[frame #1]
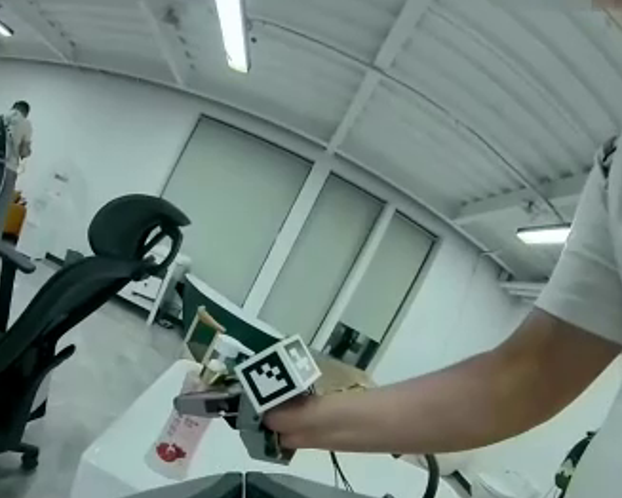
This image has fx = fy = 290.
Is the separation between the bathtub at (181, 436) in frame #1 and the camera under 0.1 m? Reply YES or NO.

NO

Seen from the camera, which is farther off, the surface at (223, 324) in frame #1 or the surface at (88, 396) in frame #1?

the surface at (223, 324) in frame #1

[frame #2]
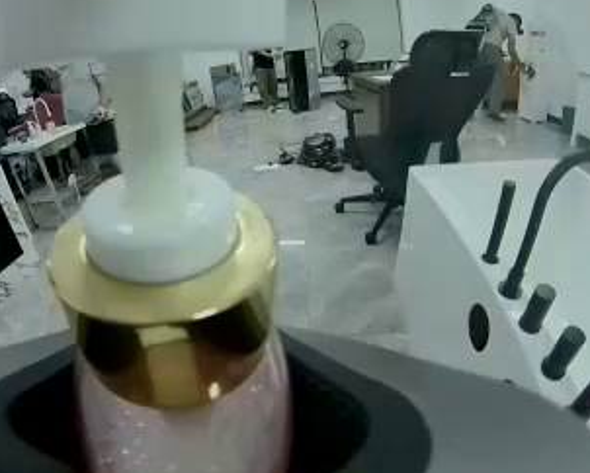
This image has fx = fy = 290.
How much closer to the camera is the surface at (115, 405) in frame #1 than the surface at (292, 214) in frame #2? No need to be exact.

0.9 m

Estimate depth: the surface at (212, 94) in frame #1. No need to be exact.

about 3.3 m

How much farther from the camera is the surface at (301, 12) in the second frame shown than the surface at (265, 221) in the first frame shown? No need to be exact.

1.2 m

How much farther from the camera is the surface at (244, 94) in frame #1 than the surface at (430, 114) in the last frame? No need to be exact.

2.1 m

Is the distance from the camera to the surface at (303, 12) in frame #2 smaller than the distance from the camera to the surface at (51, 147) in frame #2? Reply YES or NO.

NO

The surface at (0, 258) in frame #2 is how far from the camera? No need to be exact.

about 1.2 m

